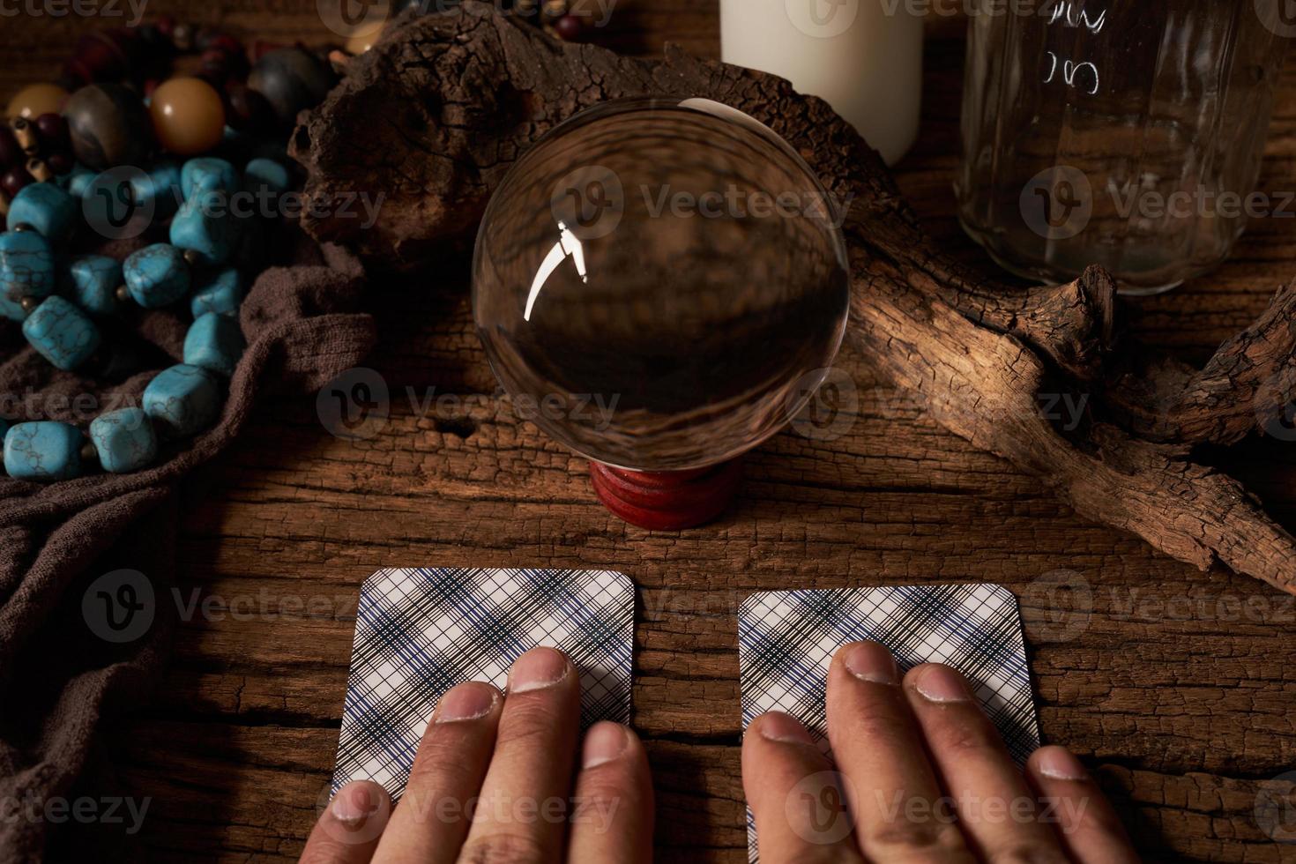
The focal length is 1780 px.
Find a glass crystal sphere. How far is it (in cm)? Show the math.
Location: (659, 283)
Edge pixels: (481, 337), (838, 231)
Apparent span = √((838 − 481)² + (337 − 231)²) = 372 px
Physical span ≈ 8.5 cm
Depth = focal length × physical span / apparent span = 1780 × 8.5 / 372 = 40.7 cm
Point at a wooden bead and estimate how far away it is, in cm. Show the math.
Location: (108, 126)
Edge pixels: (75, 93), (143, 162)
Apparent span = √((143 − 75)² + (162 − 93)²) = 97 px
Physical span ≈ 2.9 cm
Depth = focal length × physical span / apparent span = 1780 × 2.9 / 97 = 53.2 cm
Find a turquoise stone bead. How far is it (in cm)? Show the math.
Location: (182, 400)
Edge pixels: (146, 413), (219, 388)
Apparent span = √((219 − 146)² + (413 − 388)²) = 77 px
Physical span ≈ 2.1 cm
Depth = focal length × physical span / apparent span = 1780 × 2.1 / 77 = 48.5 cm
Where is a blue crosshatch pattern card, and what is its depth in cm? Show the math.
Location: (473, 646)
Edge pixels: (346, 693), (634, 598)
Apparent span = √((634 − 346)² + (693 − 598)²) = 303 px
Physical span ≈ 7.9 cm
Depth = focal length × physical span / apparent span = 1780 × 7.9 / 303 = 46.4 cm
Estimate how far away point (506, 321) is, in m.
0.41
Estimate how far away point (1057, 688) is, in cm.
45.5
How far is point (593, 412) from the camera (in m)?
0.41
